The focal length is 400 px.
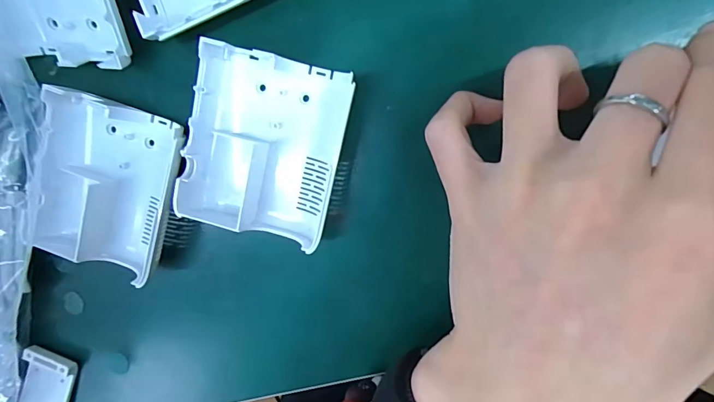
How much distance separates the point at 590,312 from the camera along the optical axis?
11.1 cm

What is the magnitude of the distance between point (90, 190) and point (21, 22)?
0.082 meters

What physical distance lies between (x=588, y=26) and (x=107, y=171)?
227mm

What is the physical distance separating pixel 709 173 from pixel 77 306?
27.6cm

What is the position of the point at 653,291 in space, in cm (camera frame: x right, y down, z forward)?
(7.7, 2.3, 10.4)

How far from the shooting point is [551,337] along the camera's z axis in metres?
0.116

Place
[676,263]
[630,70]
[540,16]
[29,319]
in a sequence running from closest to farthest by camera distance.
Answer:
[676,263], [630,70], [540,16], [29,319]

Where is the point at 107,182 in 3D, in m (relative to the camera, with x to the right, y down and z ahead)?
(-0.121, -0.009, 0.196)

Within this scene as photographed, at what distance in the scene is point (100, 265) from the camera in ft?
0.678

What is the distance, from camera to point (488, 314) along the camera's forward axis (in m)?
0.131

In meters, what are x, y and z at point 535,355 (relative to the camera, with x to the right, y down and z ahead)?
(0.052, 0.045, 0.118)

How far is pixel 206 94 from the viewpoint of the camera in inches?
6.98

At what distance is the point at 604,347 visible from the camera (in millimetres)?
110

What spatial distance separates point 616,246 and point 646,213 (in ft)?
0.037

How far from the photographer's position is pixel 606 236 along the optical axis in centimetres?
11.0

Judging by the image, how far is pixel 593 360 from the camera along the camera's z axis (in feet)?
0.364

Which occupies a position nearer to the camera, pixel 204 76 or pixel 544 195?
pixel 544 195

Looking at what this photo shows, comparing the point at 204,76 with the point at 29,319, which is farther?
the point at 29,319

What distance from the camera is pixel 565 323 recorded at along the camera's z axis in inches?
4.49

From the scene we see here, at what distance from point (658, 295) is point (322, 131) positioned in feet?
0.432

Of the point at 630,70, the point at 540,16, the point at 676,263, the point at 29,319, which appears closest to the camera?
the point at 676,263

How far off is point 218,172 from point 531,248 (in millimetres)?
139

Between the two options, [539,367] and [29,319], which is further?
[29,319]
